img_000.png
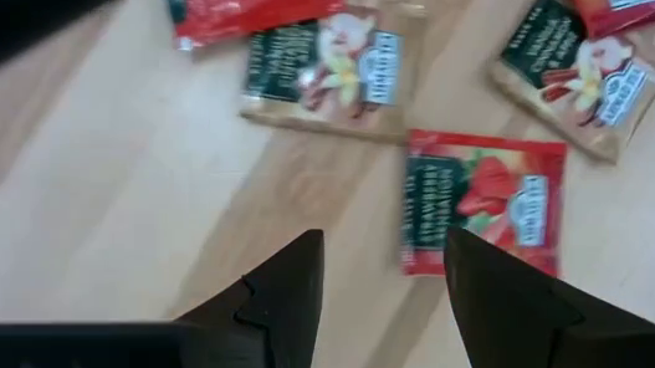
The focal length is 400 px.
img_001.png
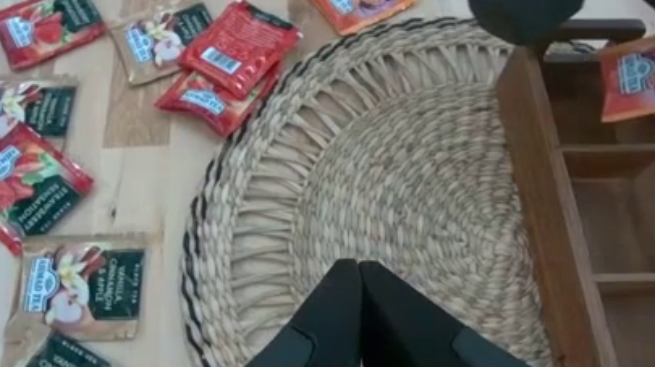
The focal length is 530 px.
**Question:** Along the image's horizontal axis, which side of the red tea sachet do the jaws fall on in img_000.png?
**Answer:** left

